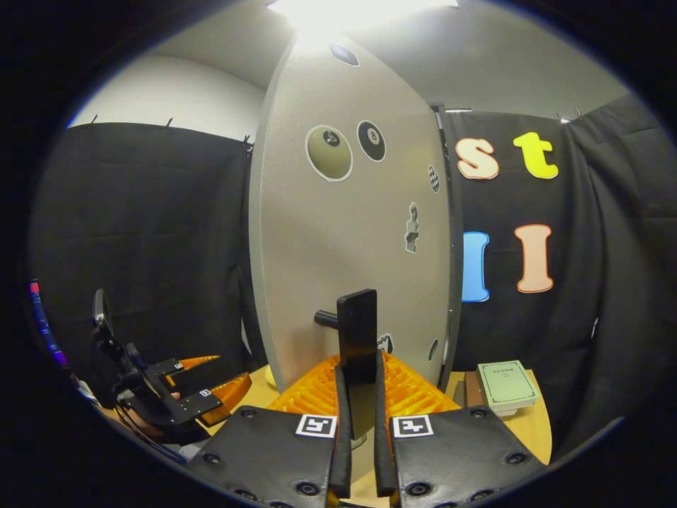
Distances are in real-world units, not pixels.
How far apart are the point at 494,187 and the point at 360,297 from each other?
873 mm

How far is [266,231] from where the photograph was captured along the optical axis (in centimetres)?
11.8

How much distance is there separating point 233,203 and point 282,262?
1.094 meters

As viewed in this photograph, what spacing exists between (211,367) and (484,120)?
2.034 metres

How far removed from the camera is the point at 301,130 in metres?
0.131

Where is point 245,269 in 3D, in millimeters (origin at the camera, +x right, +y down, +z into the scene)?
(-442, 82, 1006)

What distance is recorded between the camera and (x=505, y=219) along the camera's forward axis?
66.8 cm

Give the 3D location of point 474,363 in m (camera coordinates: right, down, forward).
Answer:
(0.560, 0.523, 0.716)

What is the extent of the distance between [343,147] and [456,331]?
1.226ft

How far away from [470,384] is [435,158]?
2.352 feet

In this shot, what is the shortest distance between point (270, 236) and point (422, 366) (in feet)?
1.002

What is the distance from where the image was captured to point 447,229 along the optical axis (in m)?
0.331

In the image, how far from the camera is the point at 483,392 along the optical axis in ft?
1.387

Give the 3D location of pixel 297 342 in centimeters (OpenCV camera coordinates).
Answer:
(-2.6, 6.1, 12.7)

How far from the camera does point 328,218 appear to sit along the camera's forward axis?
151 mm

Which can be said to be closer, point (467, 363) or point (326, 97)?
point (326, 97)

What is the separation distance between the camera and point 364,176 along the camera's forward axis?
0.589 feet

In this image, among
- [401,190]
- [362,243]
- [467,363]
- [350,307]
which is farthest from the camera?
[467,363]

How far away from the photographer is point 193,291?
940mm

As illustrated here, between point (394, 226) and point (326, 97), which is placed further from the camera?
point (394, 226)

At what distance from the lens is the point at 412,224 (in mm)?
245

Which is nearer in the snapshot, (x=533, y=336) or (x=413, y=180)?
(x=413, y=180)

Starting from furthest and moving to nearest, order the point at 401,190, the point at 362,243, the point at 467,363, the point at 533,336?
the point at 467,363, the point at 533,336, the point at 401,190, the point at 362,243
